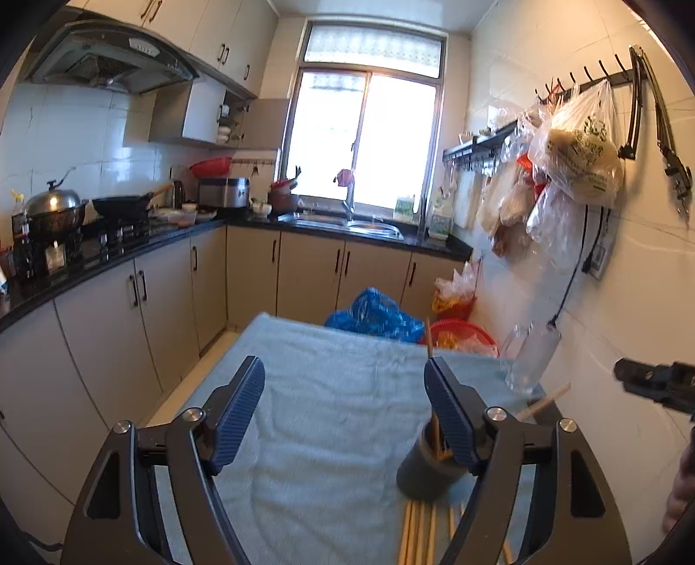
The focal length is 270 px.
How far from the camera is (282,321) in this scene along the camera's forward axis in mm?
618

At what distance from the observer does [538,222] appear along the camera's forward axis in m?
0.585

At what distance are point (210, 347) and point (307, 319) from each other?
664mm

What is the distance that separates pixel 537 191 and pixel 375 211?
1.383 meters

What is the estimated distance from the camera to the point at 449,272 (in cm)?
144.0

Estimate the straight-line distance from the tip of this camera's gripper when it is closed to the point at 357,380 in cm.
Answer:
36.7

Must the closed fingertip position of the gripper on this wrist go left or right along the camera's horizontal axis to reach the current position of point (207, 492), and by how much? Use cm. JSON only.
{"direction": "left", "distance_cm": 3.3}

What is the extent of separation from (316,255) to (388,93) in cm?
144.2

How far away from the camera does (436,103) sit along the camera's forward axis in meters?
1.613

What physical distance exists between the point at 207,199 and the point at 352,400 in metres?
1.473

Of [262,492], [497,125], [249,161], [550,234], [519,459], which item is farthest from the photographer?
[249,161]

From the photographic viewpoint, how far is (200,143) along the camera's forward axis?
1.382 meters

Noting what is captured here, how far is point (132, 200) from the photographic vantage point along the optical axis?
82.8 cm

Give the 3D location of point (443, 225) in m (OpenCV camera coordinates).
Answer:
(0.679, -0.444, 1.728)

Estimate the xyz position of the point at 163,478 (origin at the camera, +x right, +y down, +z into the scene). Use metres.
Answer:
(-0.221, 0.230, 0.204)

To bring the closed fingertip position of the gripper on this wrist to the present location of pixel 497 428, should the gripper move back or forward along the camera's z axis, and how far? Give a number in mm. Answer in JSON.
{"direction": "back", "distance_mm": 66}

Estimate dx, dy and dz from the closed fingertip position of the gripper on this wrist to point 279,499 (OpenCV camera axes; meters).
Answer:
(-0.077, 0.210, 0.102)

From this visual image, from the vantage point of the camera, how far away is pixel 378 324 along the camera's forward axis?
3.004ft

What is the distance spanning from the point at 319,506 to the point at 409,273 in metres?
1.337

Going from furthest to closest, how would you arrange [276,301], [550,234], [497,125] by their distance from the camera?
[276,301] > [497,125] > [550,234]

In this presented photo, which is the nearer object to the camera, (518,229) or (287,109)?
(518,229)

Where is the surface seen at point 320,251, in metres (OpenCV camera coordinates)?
(-0.136, -0.209, 1.474)

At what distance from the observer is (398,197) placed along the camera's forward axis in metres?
1.887

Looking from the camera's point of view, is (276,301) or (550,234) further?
(276,301)

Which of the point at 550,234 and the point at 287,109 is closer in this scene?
the point at 550,234

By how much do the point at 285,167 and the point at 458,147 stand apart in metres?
1.293

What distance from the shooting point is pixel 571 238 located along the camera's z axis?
53.5 centimetres
